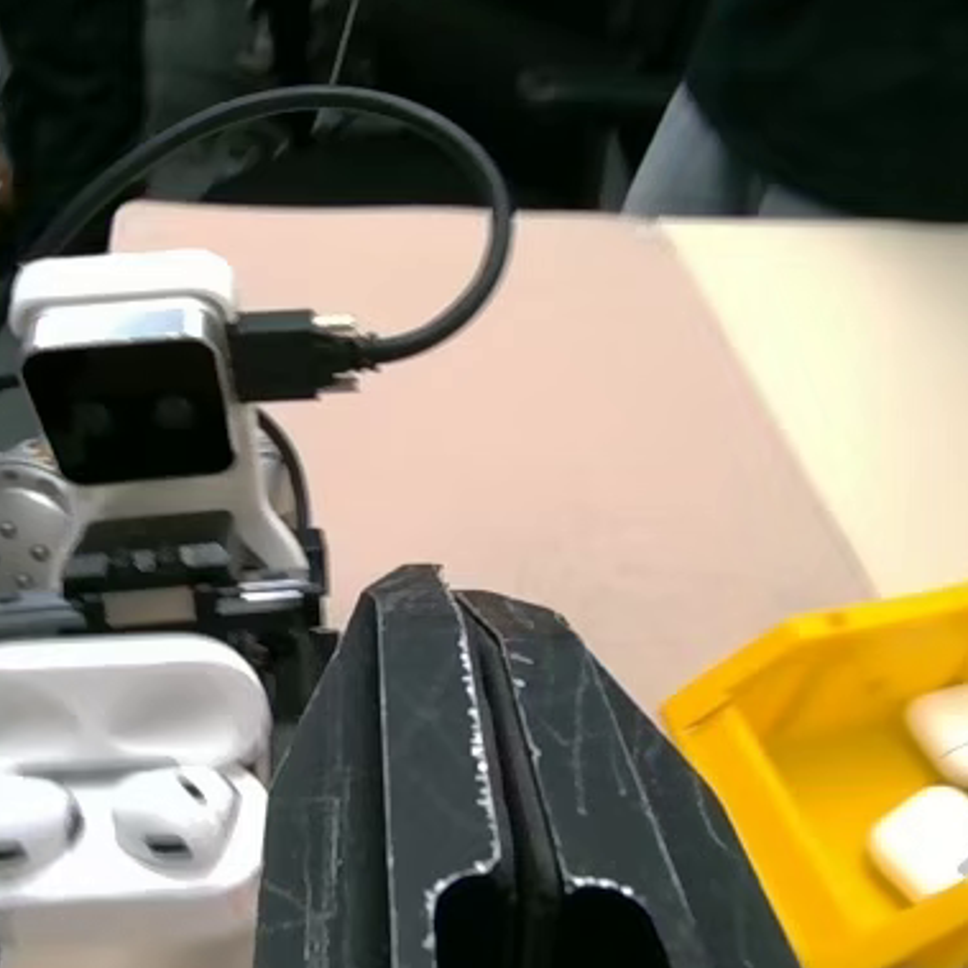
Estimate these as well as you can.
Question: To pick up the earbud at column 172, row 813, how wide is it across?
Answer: roughly 19 millimetres

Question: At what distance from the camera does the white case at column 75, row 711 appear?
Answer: Estimated at 171 millimetres.

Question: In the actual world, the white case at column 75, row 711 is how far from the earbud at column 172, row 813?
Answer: 30 millimetres

